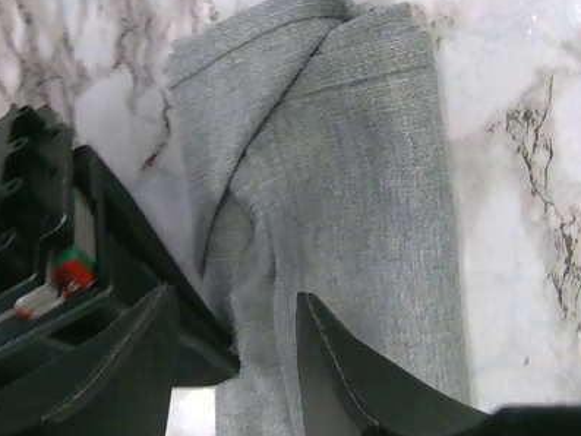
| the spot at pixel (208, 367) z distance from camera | 0.186 m |
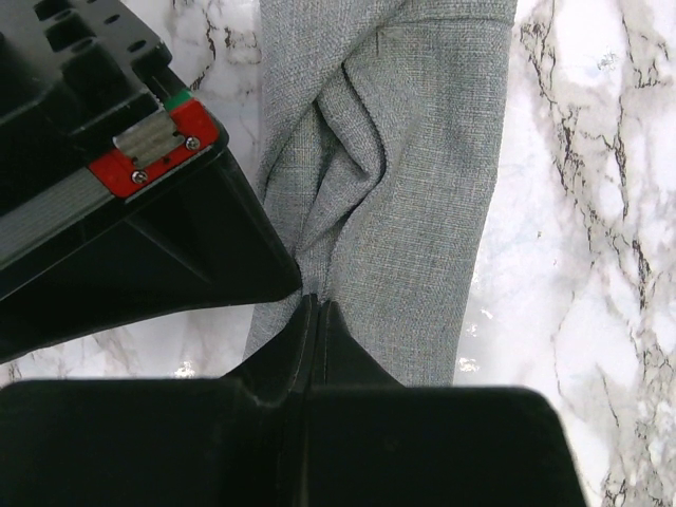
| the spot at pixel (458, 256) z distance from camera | 0.157 m |
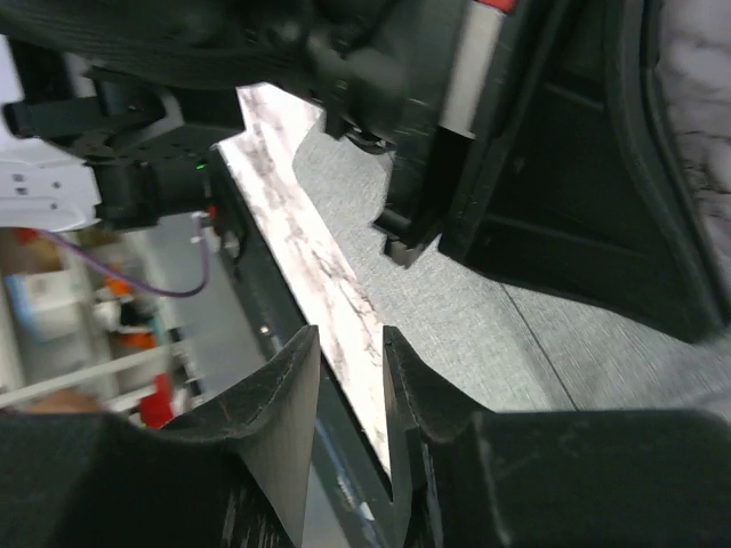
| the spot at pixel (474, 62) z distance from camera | 0.098 m |
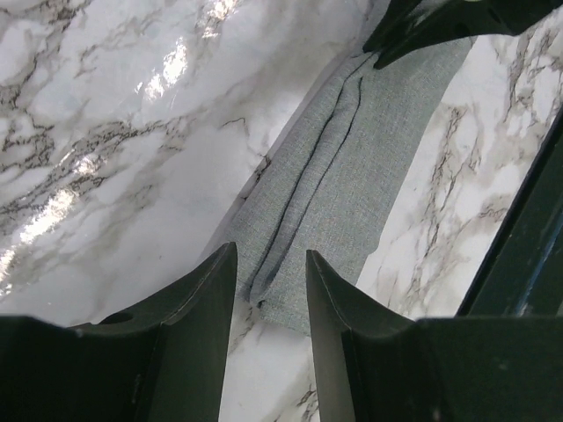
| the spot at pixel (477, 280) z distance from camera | 0.314 m |
